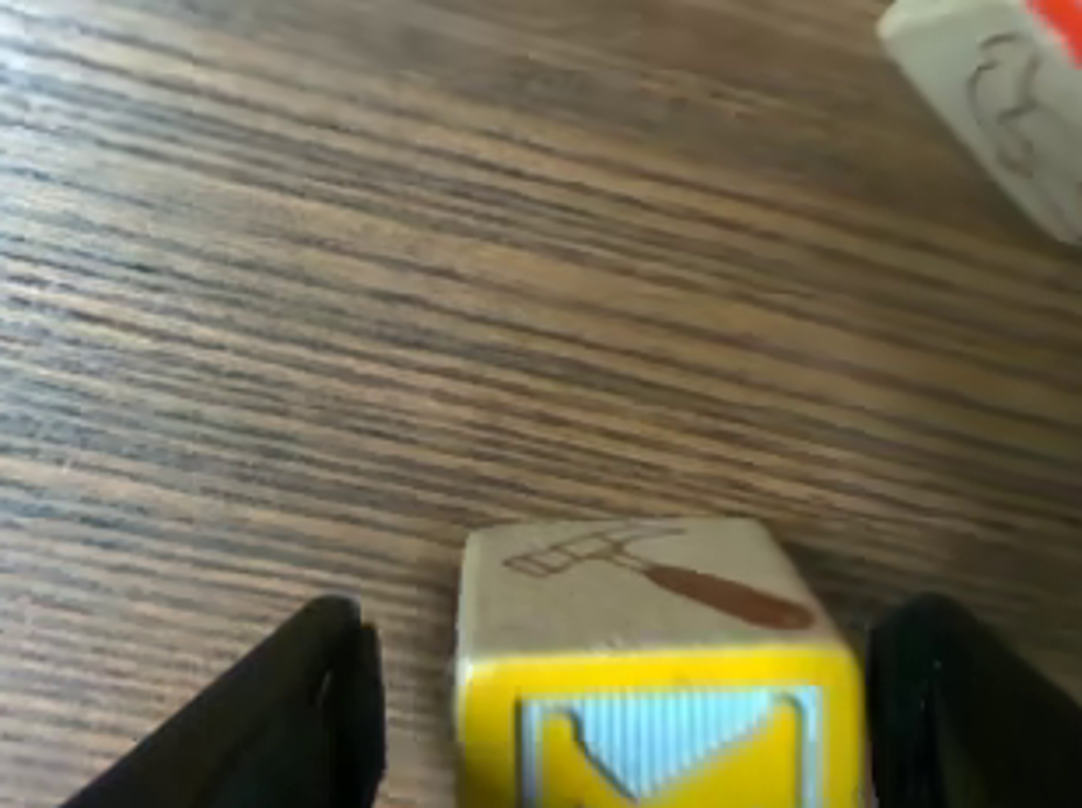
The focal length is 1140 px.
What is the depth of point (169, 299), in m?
0.105
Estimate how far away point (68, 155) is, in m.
0.103
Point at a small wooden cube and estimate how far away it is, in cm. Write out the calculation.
Pixel: (660, 701)
Edges: (456, 699), (863, 699)
Size in the image = 863 - 456 = 407 px
Actual size ~ 2.9 cm
Distance = focal length * actual size / size in the image = 1140 * 2.9 / 407 = 8.1 cm
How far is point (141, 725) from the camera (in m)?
0.108
